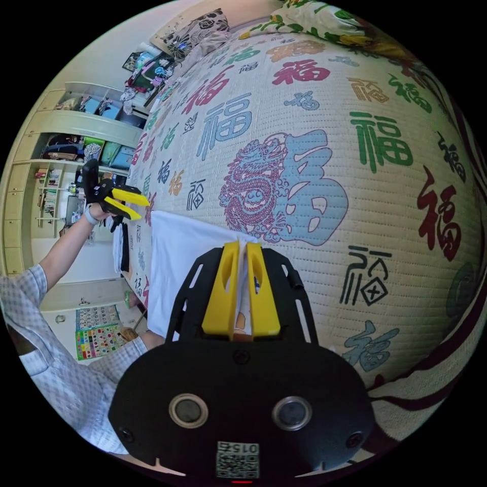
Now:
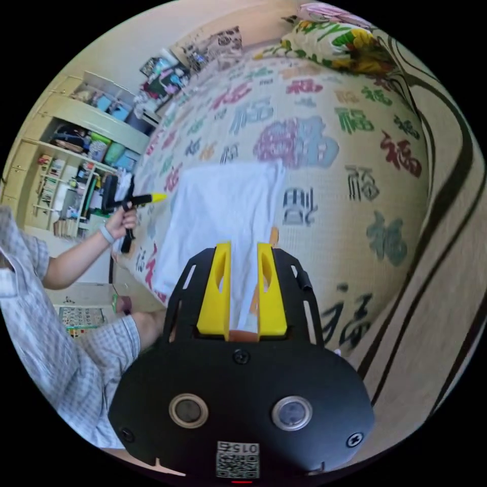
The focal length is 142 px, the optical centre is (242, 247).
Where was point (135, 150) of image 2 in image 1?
[131, 146]
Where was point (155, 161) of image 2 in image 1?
[138, 175]
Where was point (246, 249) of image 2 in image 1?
hidden
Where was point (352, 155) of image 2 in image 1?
[364, 223]
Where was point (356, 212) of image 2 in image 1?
[339, 318]
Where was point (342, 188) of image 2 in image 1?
[330, 284]
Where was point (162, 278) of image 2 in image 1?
[153, 323]
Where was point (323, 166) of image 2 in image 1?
[313, 242]
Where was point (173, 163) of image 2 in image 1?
[150, 187]
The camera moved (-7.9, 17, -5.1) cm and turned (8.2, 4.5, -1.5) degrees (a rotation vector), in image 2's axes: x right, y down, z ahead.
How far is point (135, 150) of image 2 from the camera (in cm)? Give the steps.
Match in image 1: (131, 146)
Lens distortion: too large to triangulate
Depth ≈ 165.8 cm
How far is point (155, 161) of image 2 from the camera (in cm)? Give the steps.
Match in image 1: (138, 175)
Lens distortion: too large to triangulate
Depth ≈ 58.8 cm
